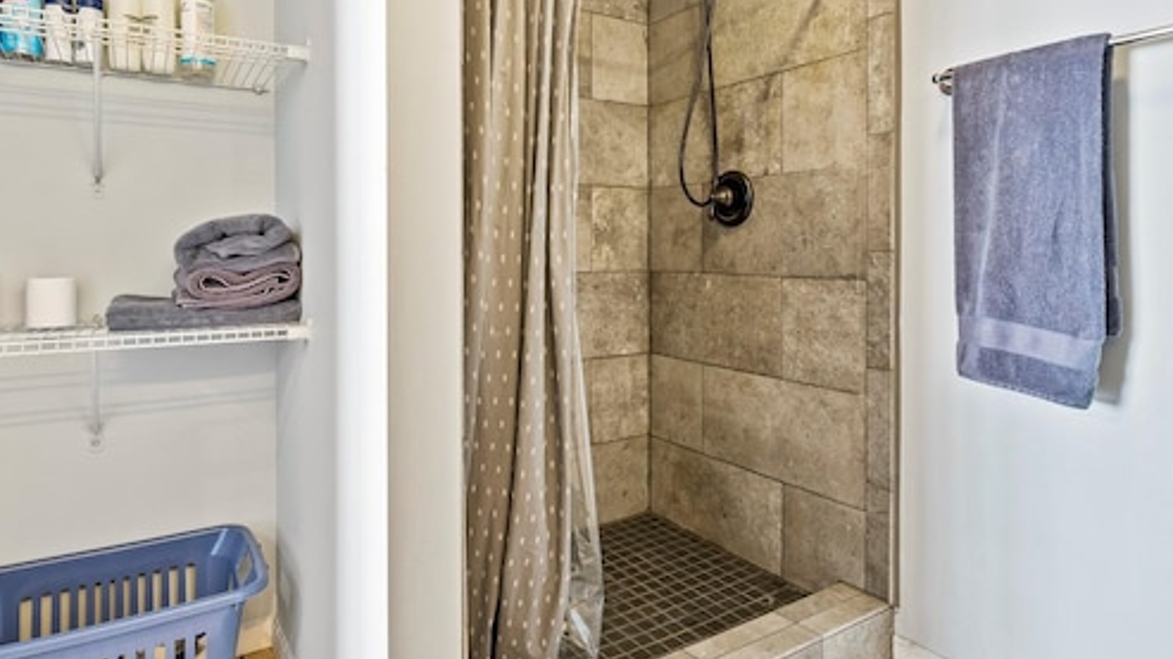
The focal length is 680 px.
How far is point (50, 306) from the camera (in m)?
1.420
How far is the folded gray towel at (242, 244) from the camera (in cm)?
149.3
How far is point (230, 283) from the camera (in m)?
1.460
